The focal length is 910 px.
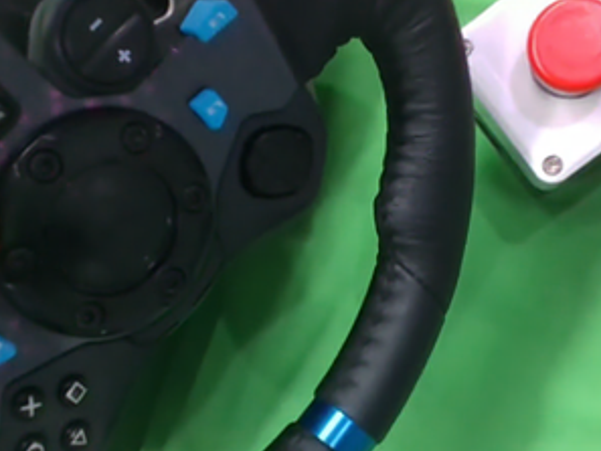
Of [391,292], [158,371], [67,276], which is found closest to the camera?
[67,276]

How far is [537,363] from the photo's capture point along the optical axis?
0.410 metres

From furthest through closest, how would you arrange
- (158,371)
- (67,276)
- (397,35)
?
(158,371)
(397,35)
(67,276)

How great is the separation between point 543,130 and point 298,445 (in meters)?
0.152

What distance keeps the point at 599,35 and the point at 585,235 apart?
117mm

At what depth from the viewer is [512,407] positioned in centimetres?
41.1

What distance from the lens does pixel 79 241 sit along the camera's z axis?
0.889ft

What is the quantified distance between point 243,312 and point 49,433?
6.40 inches

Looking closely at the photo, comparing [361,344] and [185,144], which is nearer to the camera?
[185,144]

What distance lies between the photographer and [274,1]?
283 millimetres

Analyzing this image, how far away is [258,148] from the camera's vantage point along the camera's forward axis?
0.976 feet

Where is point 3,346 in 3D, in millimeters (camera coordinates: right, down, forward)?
(-84, 35, 264)

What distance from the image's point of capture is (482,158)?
16.52 inches

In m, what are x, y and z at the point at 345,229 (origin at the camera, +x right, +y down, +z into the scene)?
(0.021, 0.002, 0.426)

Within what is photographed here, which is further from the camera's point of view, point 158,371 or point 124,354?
point 158,371

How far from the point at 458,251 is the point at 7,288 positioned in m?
0.161

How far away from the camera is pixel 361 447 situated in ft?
1.102

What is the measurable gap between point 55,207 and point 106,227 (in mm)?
16

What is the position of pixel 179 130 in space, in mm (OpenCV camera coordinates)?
(-37, -29, 284)

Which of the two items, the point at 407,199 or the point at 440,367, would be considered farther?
the point at 440,367

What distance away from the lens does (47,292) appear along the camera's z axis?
0.883ft

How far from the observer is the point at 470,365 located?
0.416 metres
